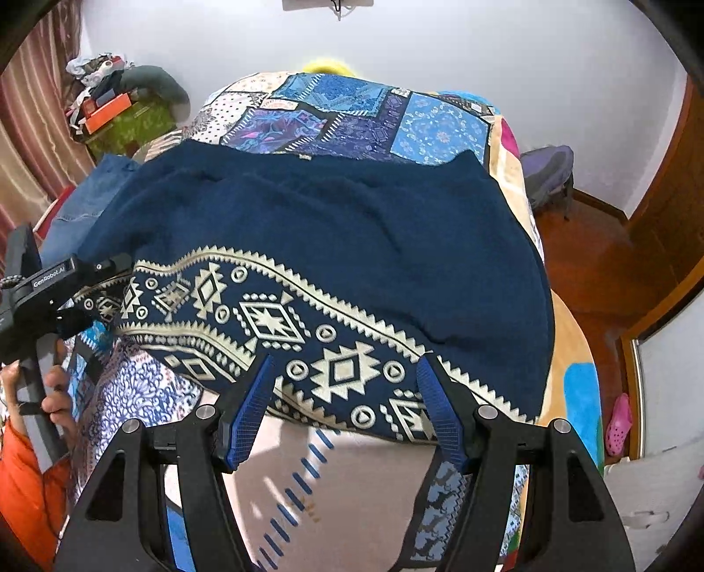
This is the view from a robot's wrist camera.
From where the picture was taken, pixel (309, 461) is about 12.5 cm away.
From the viewpoint of this photo, pixel (541, 225) is 104.3 cm away.
The distance from the camera to pixel (364, 295) is 16.8 cm.
Comparing pixel (170, 269) with pixel (374, 394), the nearer to the camera is pixel (374, 394).
Looking through the camera, pixel (342, 342) is about 15.4 cm away.
